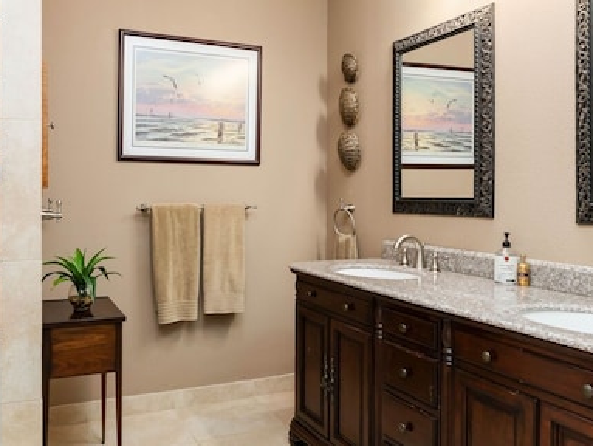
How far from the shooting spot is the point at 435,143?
264 cm

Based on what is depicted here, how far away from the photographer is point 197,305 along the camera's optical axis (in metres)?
3.06

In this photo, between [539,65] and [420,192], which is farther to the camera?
[420,192]

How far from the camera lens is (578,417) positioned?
1422 mm

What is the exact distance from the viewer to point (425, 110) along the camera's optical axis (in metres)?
2.68

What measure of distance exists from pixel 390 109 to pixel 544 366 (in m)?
1.71

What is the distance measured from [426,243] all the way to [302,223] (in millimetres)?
970

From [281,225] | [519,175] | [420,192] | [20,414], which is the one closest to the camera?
[20,414]

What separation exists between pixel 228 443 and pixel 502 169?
182 centimetres

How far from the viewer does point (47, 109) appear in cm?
240

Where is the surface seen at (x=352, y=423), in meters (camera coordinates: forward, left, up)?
(2.28, -0.22, -0.82)

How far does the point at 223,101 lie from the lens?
310cm

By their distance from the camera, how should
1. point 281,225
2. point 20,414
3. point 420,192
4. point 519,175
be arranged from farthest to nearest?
point 281,225
point 420,192
point 519,175
point 20,414

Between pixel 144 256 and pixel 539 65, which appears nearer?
pixel 539 65

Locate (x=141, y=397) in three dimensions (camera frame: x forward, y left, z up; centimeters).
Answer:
(298, 88, -99)

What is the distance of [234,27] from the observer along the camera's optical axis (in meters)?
3.15

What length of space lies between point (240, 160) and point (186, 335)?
3.58 ft

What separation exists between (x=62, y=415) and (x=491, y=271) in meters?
2.25

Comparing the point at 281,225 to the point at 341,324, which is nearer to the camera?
the point at 341,324

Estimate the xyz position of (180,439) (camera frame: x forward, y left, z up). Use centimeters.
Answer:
(270, 60, -110)

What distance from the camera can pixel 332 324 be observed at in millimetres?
2386

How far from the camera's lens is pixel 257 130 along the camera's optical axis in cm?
323

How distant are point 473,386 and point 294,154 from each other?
6.55ft
